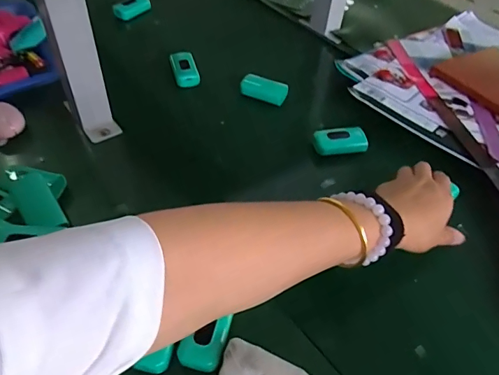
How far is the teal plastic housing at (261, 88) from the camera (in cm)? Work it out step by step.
Edges: (240, 82), (286, 96)
True size ≈ 7.1 cm
Apparent size = √((286 - 240)² + (96 - 82)²) = 48 px
Focal length ≈ 420 px
Depth = focal length · true size / apparent size = 420 · 7.1 / 48 = 62.1 cm
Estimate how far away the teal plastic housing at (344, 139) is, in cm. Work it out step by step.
Edges: (313, 144), (367, 138)
True size ≈ 7.1 cm
Apparent size = √((367 - 313)² + (144 - 138)²) = 54 px
Depth = focal length · true size / apparent size = 420 · 7.1 / 54 = 55.2 cm
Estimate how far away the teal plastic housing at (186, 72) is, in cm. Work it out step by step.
Edges: (179, 52), (190, 87)
True size ≈ 5.7 cm
Apparent size = √((190 - 179)² + (87 - 52)²) = 37 px
Depth = focal length · true size / apparent size = 420 · 5.7 / 37 = 64.7 cm
